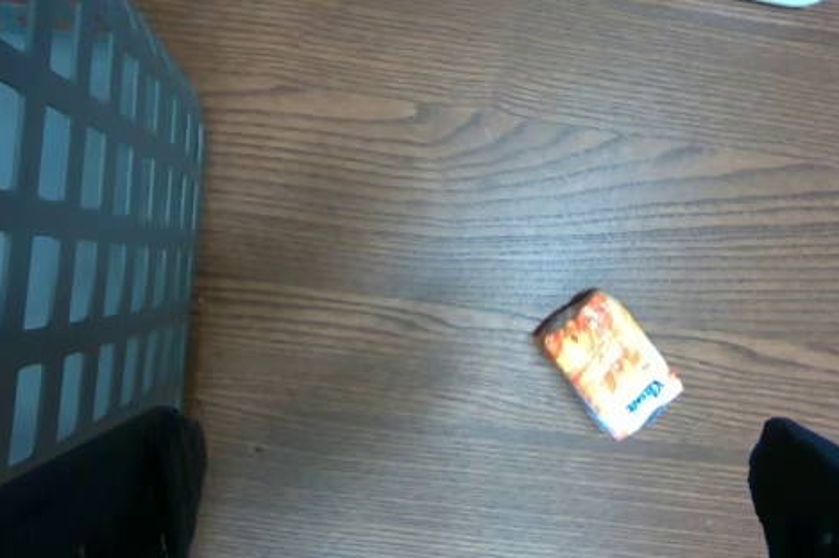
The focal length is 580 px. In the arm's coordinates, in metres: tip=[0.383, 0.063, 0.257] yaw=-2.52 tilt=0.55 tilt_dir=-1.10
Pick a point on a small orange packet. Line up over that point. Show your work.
Small orange packet: at (591, 337)
Spot straight below the gripper: (427, 330)
Gap right in the picture ~ 0.094 m
Gap up in the picture ~ -0.001 m
Picture right, in the arm's axes = (cos(yaw), sin(yaw)) = (cos(-2.52), sin(-2.52)) = (-0.813, -0.582)
Picture up, in the arm's axes = (-sin(yaw), cos(yaw)) = (0.582, -0.813)
Move = gap right * picture right + gap up * picture up = 0.094 * (-0.813, -0.582) + (-0.001) * (0.582, -0.813) = (-0.077, -0.054) m
New position = tip + move = (0.383, 0.063) + (-0.077, -0.054) = (0.306, 0.009) m
Length of the move = sqrt((-0.077)**2 + (-0.054)**2) = 0.094 m
Lined up already (within 0.02 m)? 0.094 >= 0.02, so no
